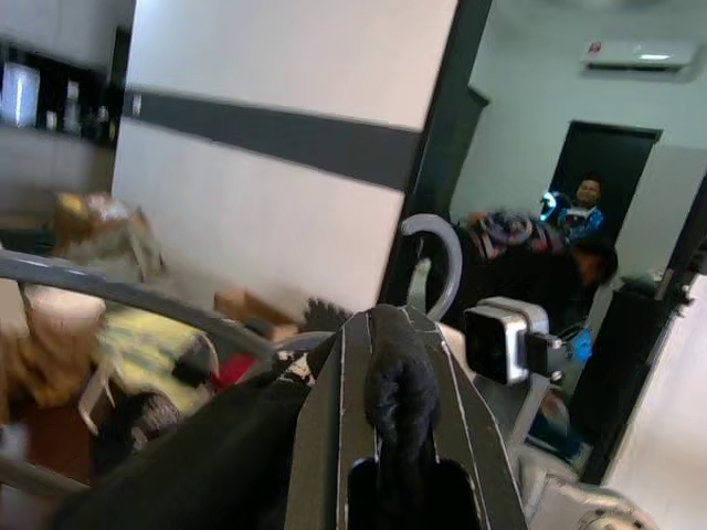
Seen from the camera, pixel column 665, row 367 lies at a depth of 1037 mm.
The distance of pixel column 273, row 394 from pixel column 334, row 390 is about 18 mm.
The picture puts pixel column 334, row 390 at a depth of 74 mm.
In camera coordinates, pixel column 410, row 353 has a depth of 74 mm.
From where the picture was taken, pixel column 322, row 364 is about 92 mm away.
Of pixel column 273, row 394 and pixel column 622, row 446, the one nearer the lens is pixel column 273, row 394.
From the viewpoint of this photo, pixel column 687, row 351 is 1017 mm away.
